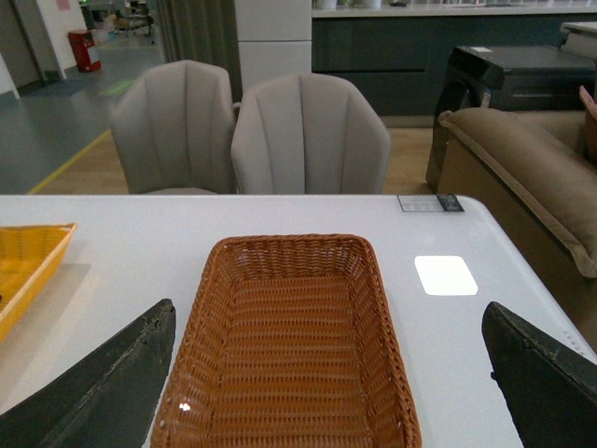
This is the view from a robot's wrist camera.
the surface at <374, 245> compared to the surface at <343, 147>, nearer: surface at <374, 245>
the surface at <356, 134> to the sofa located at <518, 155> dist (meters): 0.531
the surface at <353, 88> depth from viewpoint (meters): 1.057
